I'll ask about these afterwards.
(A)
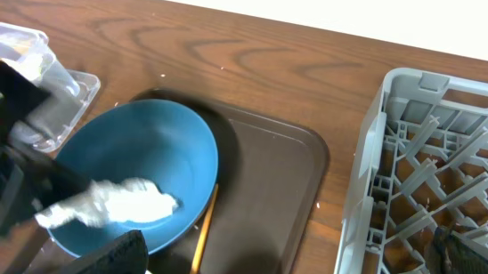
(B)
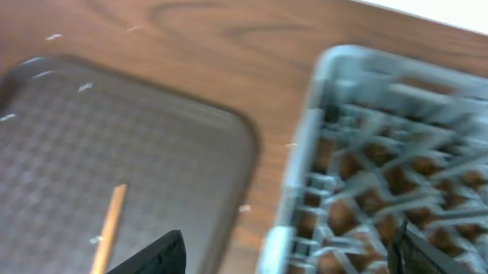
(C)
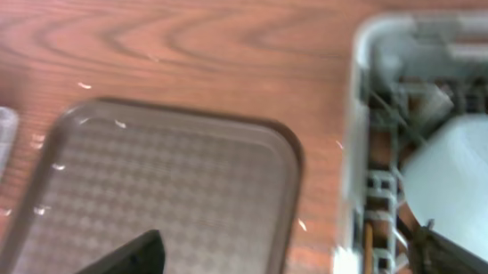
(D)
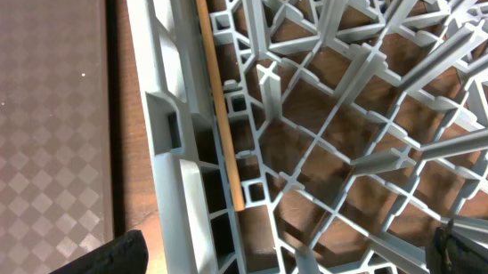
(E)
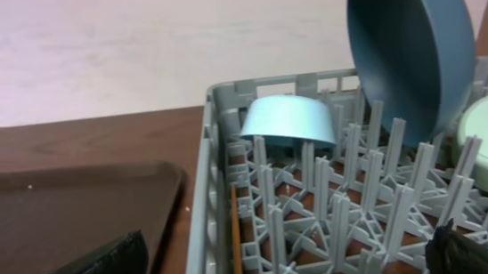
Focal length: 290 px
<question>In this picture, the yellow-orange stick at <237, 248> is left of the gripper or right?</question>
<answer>Left.</answer>
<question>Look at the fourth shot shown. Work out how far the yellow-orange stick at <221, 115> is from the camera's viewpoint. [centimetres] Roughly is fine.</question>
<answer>20 centimetres.</answer>
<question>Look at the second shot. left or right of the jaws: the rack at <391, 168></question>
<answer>Right.</answer>
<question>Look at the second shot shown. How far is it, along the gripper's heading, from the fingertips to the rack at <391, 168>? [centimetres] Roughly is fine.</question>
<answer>21 centimetres.</answer>
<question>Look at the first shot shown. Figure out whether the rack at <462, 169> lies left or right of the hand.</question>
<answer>Right.</answer>
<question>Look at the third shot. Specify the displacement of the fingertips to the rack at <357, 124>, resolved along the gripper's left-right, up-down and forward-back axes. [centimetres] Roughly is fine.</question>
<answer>Right 5 centimetres, then up 1 centimetre, then forward 11 centimetres.</answer>
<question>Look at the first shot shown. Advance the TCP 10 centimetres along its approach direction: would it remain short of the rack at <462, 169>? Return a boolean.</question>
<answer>True</answer>
